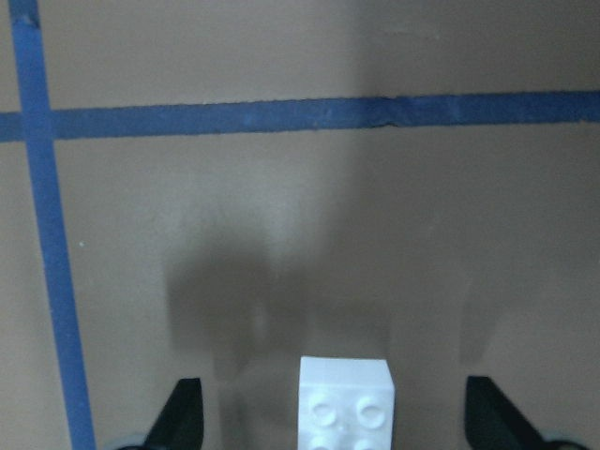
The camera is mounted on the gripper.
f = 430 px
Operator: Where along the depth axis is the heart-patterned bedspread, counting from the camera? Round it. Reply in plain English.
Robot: I can't spot any heart-patterned bedspread.
Operator: Depth estimate for the spot at pixel (532, 23), please. Round it. Reply in plain English.
Robot: The spot at pixel (532, 23) appears at a camera distance of 14 cm.
Operator: Give the pixel coordinates of the block.
Robot: (346, 402)
